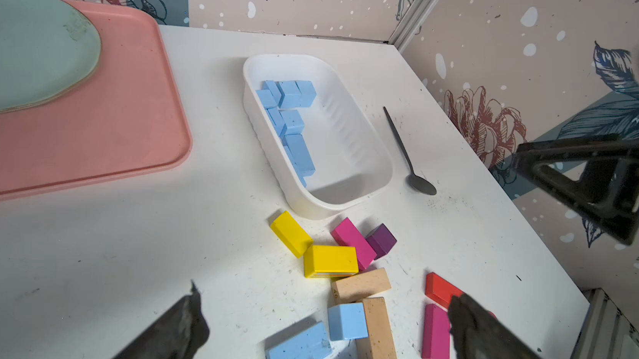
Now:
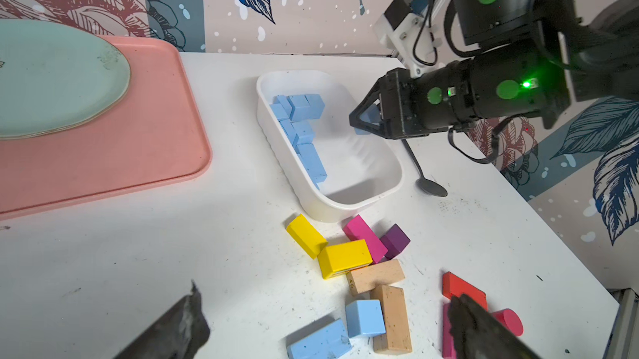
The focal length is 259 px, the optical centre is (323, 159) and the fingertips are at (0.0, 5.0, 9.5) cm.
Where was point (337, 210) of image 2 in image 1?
[324, 209]
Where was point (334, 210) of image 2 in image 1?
[321, 209]
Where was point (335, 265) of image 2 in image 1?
[319, 266]
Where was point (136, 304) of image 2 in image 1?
[102, 307]
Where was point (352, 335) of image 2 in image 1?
[333, 339]
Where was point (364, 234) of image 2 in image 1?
[353, 239]
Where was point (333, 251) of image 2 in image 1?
[319, 252]
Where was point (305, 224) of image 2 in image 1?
[290, 221]
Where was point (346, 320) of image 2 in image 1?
[328, 322]
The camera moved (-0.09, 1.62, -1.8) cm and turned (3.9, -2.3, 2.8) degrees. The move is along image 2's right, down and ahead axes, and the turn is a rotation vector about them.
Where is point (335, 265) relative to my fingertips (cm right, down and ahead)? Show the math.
Same point in image 1: (319, 266)
Lens distortion: small
Corrected for the turn = (319, 266) rotated by (-3.9, 2.3, -2.8) degrees = (335, 287)
Disparity in y = 287 − 265 = 22 px
Pixels from centre = 287 − 159 = 128 px
Depth = (focal length × move down − pixels from centre × move ahead) ÷ disparity = (259 × 1.62 − 128 × (-1.8)) ÷ 22 = (419.58 − (-230.4)) ÷ 22 = 649.98 ÷ 22 = 29.5 cm
Right of the camera ≈ 1.3 cm
Down from the camera ≈ 11.4 cm
Offset = (right, down, depth) − fingertips = (1.3, 11.4, 29.5) − (0.0, 5.0, 9.5) = (1.3, 6.4, 20.0) cm
Would the fingertips close on that exact spot? no
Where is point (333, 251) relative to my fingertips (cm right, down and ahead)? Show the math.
Same point in image 1: (319, 252)
Lens distortion: small
Corrected for the turn = (319, 252) rotated by (-3.9, 2.3, -2.8) degrees = (335, 272)
Disparity in y = 272 − 251 = 21 px
Pixels from centre = 272 − 159 = 113 px
Depth = (focal length × move down − pixels from centre × move ahead) ÷ disparity = (259 × 1.62 − 113 × (-1.8)) ÷ 21 = (419.58 − (-203.4)) ÷ 21 = 622.98 ÷ 21 = 29.7 cm
Right of the camera ≈ 1.1 cm
Down from the camera ≈ 9.9 cm
Offset = (right, down, depth) − fingertips = (1.1, 9.9, 29.7) − (0.0, 5.0, 9.5) = (1.1, 4.9, 20.2) cm
Would the fingertips close on that exact spot? no
